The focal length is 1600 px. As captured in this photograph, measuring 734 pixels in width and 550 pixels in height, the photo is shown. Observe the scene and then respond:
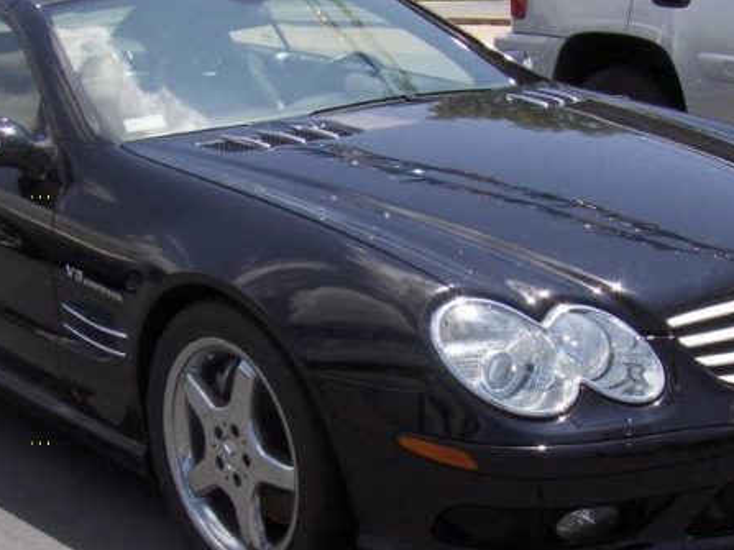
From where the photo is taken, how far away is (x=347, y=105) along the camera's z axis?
15.9 ft

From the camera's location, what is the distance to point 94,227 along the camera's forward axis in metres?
4.29

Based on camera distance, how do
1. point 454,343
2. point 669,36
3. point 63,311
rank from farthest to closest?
point 669,36, point 63,311, point 454,343

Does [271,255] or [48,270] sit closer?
[271,255]

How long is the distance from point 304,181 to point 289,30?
1.20 m

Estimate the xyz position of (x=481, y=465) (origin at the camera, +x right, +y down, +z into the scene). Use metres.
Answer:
(0.24, 0.40, 3.34)

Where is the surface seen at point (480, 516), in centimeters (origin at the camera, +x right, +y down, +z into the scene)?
(24, 52, 344)

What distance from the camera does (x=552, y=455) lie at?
3290 millimetres

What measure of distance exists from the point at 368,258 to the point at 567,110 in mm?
1463

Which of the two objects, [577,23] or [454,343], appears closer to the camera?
[454,343]

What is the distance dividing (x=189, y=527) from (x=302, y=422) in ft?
2.16

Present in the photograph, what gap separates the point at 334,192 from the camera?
3.97 meters

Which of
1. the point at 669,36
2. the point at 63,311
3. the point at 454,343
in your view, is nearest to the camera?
the point at 454,343

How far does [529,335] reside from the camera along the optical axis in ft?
11.2

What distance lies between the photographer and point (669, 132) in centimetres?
467

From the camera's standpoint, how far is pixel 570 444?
330 cm

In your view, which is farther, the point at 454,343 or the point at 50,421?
the point at 50,421

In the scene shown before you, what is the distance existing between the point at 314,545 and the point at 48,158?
4.91ft

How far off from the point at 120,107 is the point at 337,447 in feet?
4.95

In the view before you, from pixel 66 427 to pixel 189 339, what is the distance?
0.80 meters

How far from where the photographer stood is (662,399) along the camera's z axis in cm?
338

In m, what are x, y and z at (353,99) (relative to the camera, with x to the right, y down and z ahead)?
(-0.04, -0.53, 4.91)

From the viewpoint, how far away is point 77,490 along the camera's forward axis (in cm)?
475
